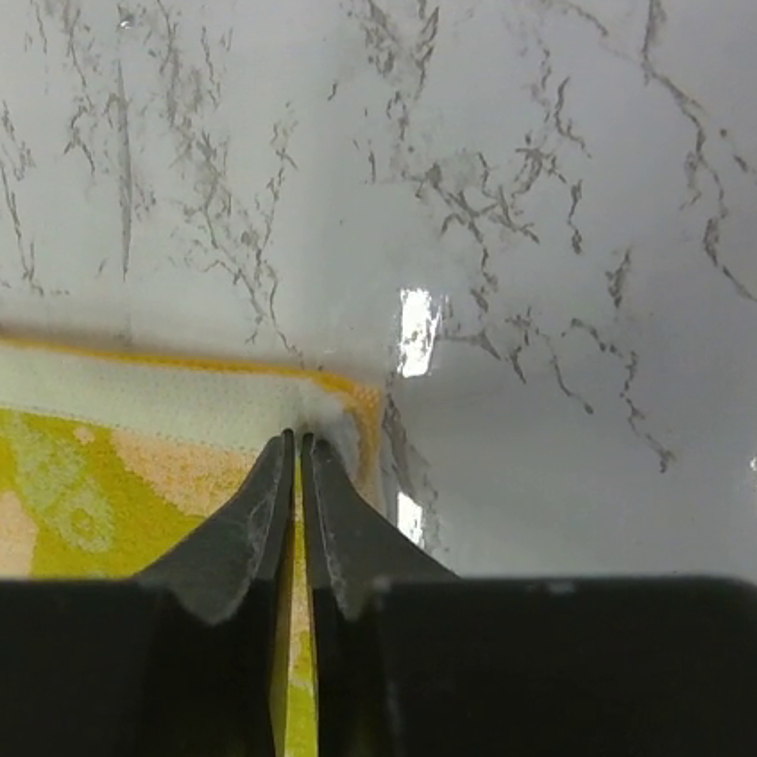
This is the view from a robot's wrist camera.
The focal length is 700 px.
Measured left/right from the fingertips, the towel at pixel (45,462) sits 73 mm to the left.
